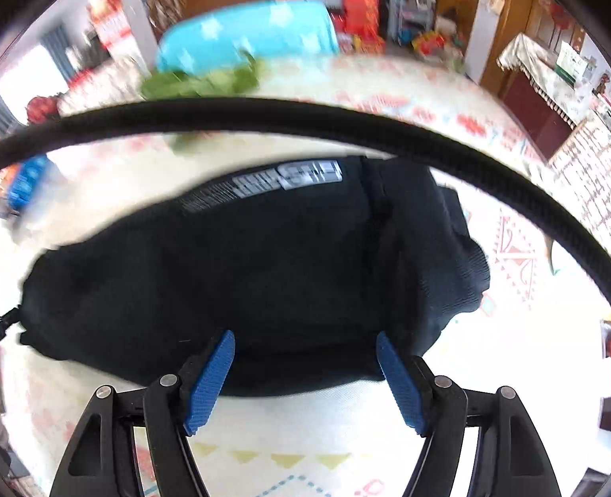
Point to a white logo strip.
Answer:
(293, 177)

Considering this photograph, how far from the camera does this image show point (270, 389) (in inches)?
5.20

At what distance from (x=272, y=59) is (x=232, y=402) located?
534mm

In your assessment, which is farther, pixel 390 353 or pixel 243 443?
pixel 243 443

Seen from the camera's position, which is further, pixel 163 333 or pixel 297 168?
pixel 297 168

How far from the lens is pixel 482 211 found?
0.613 feet

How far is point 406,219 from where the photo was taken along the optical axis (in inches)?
5.99

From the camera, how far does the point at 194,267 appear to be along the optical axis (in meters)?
0.165

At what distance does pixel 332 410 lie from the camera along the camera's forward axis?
0.126m

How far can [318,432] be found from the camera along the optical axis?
12.0 cm

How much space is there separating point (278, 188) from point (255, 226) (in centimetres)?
3.3

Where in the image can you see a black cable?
(309,120)

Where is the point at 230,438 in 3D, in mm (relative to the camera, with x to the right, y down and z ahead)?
(-50, 124, 118)

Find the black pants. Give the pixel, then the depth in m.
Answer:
(269, 271), 0.159 m

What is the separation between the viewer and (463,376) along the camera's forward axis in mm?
126

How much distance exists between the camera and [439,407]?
0.175 feet

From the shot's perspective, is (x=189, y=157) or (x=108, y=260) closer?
(x=108, y=260)

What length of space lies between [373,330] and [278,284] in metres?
0.067

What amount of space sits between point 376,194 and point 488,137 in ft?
0.808

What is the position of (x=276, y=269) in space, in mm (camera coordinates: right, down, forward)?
(-19, 14, 159)
